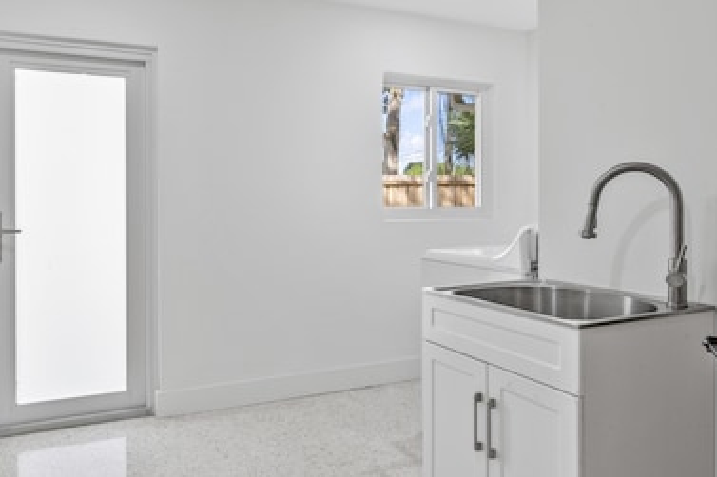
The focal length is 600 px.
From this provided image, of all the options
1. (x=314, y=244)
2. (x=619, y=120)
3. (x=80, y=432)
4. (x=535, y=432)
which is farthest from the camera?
(x=314, y=244)

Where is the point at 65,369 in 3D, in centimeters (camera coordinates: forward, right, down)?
(322, -161, 72)

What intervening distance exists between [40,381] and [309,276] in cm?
164

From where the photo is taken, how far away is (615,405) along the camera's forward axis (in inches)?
64.8

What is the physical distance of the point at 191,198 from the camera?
11.2ft

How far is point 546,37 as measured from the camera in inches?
95.1

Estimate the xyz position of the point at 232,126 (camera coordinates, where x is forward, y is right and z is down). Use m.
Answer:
(3.51, -0.75, -0.67)

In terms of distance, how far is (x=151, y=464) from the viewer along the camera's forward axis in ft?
9.11

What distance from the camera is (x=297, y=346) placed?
149 inches

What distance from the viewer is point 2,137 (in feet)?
9.82

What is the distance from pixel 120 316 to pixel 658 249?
8.83ft

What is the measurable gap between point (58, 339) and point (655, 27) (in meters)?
3.11

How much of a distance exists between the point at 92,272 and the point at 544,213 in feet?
7.79

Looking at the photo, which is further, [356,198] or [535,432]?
[356,198]

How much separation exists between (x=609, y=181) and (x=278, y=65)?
2.21m

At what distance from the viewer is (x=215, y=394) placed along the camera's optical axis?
11.5 feet

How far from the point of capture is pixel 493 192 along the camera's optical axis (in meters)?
4.63

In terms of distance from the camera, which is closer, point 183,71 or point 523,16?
point 183,71

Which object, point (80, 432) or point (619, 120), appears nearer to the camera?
point (619, 120)

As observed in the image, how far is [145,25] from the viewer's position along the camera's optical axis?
10.6 ft

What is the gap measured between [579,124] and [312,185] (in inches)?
73.9

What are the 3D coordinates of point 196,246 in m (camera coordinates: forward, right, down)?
(3.43, -0.94, 0.04)

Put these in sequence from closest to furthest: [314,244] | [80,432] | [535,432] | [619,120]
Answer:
[535,432]
[619,120]
[80,432]
[314,244]
